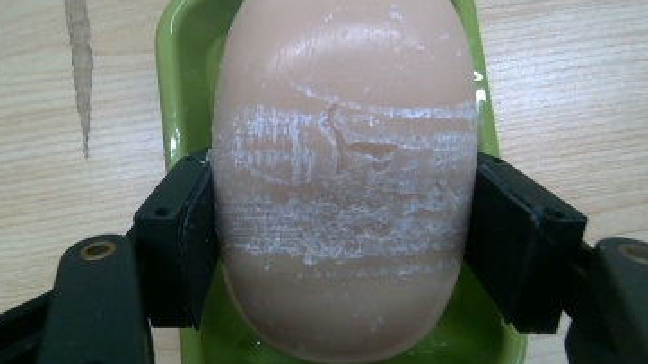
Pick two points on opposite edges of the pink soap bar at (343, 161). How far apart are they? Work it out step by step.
True size ≈ 5.2 cm
Opposite edges: (210, 161), (476, 161)
Size in pixels = 476 − 210 = 266 px
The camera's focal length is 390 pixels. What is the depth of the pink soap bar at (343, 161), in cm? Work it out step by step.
Distance = focal length × true size ÷ size in pixels = 390 × 5.2 ÷ 266 = 7.6 cm
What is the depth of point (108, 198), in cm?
14.8
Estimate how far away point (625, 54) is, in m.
0.141
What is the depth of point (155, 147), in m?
0.149
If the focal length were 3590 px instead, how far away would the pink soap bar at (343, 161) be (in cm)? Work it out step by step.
Distance = focal length × true size ÷ size in pixels = 3590 × 5.2 ÷ 266 = 70.2 cm
